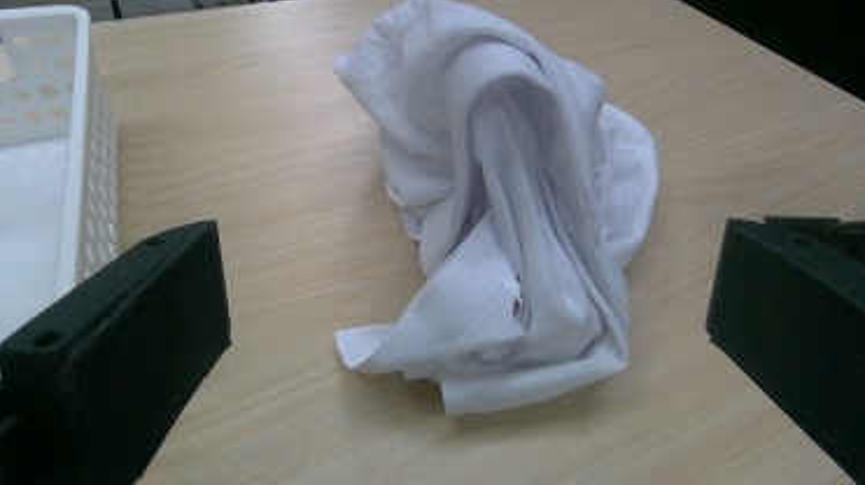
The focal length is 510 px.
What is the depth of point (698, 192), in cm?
31.3
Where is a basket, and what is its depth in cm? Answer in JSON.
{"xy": [12, 159], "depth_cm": 29.5}
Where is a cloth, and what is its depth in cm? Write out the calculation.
Pixel: (514, 206)
Opposite edges: (494, 16), (497, 408)
Size in the image = sqrt((497 - 494)^2 + (408 - 16)^2) = 392 px
Real size ≈ 15.0 cm
Depth = focal length * real size / size in the image = 510 * 15.0 / 392 = 19.5 cm
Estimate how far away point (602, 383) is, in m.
0.219
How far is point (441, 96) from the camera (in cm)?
21.4
